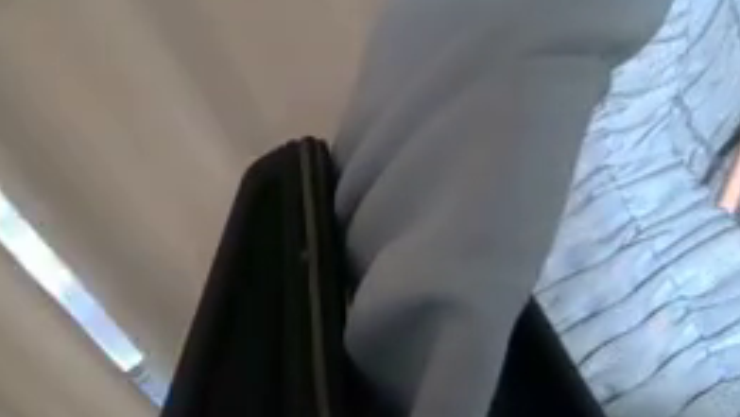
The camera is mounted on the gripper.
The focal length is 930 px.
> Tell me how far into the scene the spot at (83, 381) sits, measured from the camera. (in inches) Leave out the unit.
37.2
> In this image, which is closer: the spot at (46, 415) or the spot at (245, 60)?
spot at (245, 60)
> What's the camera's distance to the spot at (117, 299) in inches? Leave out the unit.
35.9
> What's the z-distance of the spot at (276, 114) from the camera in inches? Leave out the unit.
35.3
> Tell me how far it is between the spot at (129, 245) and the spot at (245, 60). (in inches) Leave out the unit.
8.5
